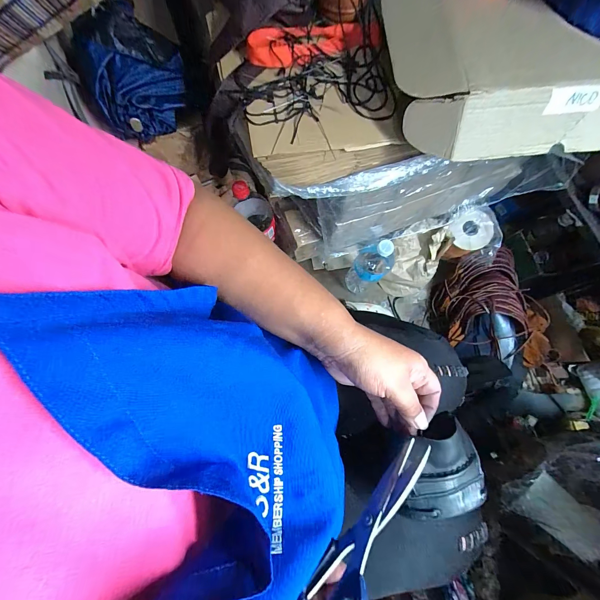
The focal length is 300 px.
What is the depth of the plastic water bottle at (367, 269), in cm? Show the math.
Edges: (345, 280), (395, 250)
Actual size ≈ 13.9 cm
Apparent size = √((395 - 345)² + (280 - 250)²) = 58 px
Distance = focal length × actual size / apparent size = 300 × 13.9 / 58 = 71.9 cm
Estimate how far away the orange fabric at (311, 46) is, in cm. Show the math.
Edges: (245, 49), (380, 41)
Actual size ≈ 18.2 cm
Apparent size = √((380 - 245)² + (49 - 41)²) = 135 px
Distance = focal length × actual size / apparent size = 300 × 18.2 / 135 = 40.4 cm
